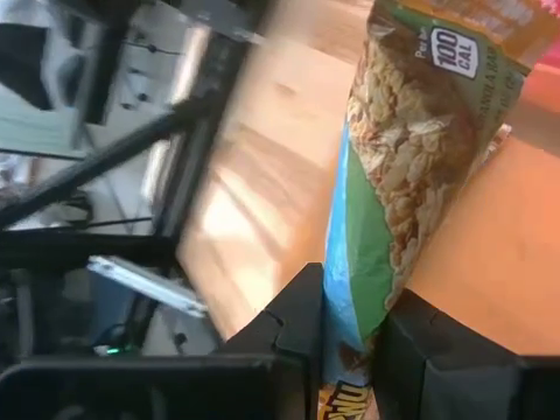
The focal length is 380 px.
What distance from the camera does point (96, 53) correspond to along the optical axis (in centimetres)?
76.3

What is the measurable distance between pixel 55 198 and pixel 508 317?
1.406ft

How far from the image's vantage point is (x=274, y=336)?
2.53 inches

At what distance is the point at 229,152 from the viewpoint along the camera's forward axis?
1.488 ft

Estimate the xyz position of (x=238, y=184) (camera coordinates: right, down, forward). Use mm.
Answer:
(-46, -28, 432)

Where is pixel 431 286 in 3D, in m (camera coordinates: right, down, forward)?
(0.099, 0.050, 0.243)

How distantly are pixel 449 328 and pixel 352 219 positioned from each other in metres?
0.03

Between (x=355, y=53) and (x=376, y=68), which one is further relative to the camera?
(x=355, y=53)

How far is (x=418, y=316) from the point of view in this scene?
0.07m

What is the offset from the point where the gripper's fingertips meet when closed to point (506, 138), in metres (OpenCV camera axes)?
(0.116, -0.061, 0.105)

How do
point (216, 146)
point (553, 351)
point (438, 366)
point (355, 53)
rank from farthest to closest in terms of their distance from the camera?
point (216, 146), point (355, 53), point (553, 351), point (438, 366)

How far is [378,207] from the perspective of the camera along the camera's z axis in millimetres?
70

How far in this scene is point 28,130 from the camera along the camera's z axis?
11.485 ft

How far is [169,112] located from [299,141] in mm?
172

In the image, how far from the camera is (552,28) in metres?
0.07

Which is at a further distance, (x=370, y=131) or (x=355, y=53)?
(x=355, y=53)

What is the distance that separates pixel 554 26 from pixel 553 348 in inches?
7.24

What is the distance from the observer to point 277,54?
0.40 meters

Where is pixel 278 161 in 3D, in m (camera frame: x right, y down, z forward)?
(-0.001, -0.048, 0.380)

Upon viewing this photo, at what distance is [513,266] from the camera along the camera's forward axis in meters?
0.20

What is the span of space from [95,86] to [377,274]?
0.85 m

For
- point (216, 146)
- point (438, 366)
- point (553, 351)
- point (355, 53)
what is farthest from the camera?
point (216, 146)

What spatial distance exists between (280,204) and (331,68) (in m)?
0.13

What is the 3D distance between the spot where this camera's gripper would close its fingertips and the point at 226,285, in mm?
341

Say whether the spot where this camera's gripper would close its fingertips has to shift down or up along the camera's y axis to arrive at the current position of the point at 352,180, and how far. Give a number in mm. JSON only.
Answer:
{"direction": "up", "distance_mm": 25}

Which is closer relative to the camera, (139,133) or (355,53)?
(355,53)

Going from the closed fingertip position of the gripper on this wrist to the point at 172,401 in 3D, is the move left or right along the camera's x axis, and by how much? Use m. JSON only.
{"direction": "left", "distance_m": 0.027}
